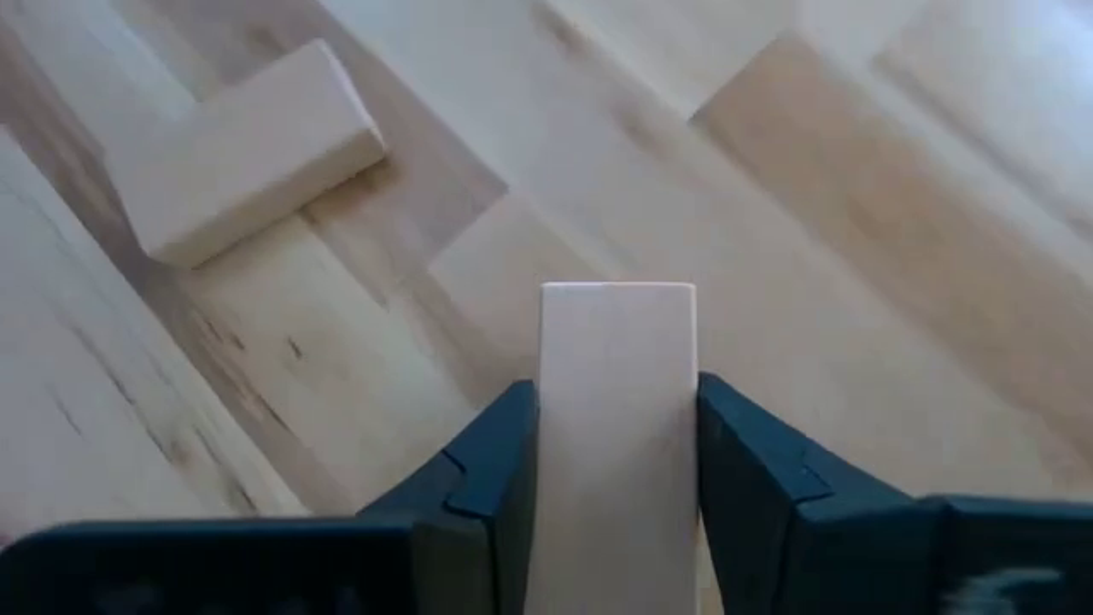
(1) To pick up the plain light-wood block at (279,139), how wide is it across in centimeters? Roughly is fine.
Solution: 3 centimeters
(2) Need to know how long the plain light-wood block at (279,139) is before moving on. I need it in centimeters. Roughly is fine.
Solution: 6 centimeters
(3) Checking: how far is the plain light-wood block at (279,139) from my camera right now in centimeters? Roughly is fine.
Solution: 14 centimeters
